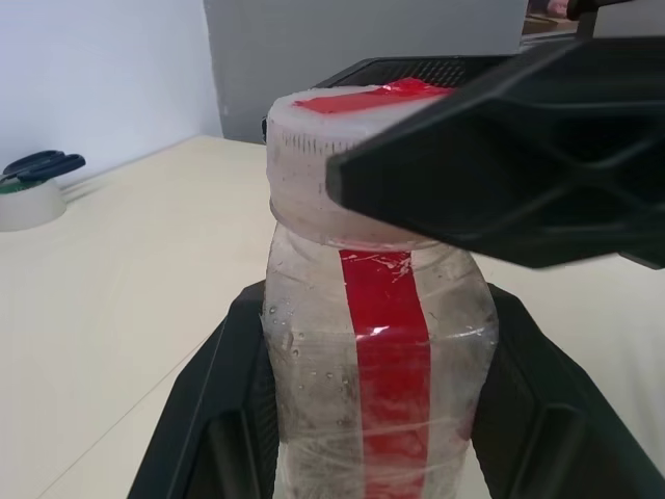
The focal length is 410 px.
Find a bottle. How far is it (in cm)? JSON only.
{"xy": [379, 316], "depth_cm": 6.3}
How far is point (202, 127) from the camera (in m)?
0.856
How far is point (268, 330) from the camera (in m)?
0.067
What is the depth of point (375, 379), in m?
0.064
